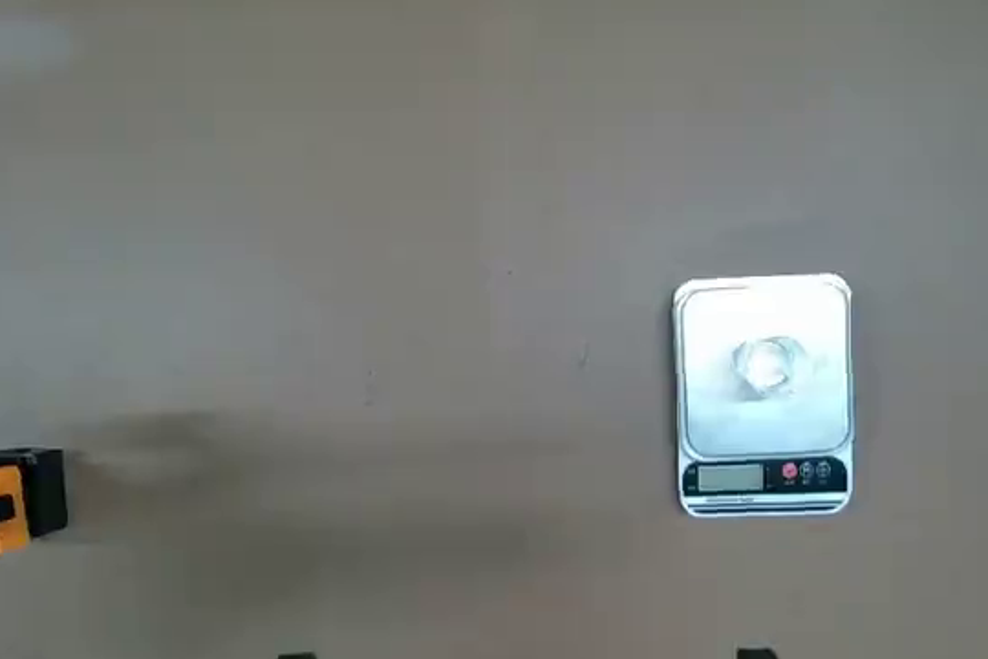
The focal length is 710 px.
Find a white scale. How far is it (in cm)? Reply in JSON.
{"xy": [763, 343], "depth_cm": 58.4}
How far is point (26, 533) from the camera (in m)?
0.636
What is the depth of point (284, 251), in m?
0.634
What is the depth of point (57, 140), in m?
0.638
